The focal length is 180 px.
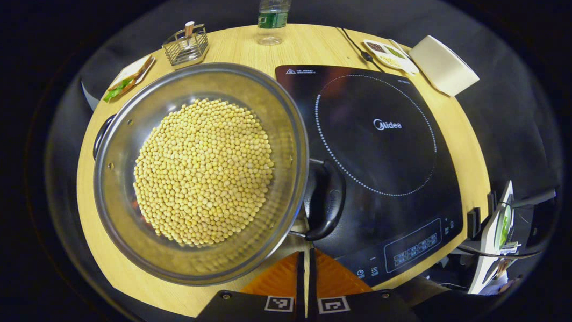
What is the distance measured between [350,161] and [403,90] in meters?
0.20

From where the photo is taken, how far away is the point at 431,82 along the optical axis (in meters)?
0.29

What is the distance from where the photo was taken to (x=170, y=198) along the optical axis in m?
0.16

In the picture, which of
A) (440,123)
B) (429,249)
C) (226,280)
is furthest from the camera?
(440,123)

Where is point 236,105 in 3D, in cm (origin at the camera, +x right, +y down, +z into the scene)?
(-6.2, -7.8, 19.8)

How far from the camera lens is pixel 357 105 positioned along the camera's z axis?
195 millimetres

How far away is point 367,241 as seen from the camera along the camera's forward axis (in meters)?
0.14

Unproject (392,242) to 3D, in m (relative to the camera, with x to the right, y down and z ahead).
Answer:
(0.117, 0.102, 0.144)

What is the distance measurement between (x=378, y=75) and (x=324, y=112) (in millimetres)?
149

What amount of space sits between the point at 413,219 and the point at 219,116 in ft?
0.91

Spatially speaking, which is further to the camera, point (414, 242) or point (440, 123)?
point (440, 123)

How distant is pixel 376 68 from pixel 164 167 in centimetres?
43.5

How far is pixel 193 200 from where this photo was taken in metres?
0.17

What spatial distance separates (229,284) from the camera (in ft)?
0.46

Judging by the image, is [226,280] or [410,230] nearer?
[226,280]

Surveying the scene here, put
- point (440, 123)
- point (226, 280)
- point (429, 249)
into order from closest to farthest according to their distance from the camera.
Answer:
point (226, 280)
point (429, 249)
point (440, 123)

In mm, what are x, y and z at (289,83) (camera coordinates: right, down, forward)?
(2, -112, 199)

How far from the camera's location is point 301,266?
101 millimetres

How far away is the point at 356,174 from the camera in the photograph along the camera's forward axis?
0.544 ft

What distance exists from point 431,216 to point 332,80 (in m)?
0.25

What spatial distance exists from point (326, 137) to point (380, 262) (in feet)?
0.56

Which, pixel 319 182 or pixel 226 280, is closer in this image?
pixel 226 280

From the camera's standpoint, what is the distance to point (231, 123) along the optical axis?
0.636ft
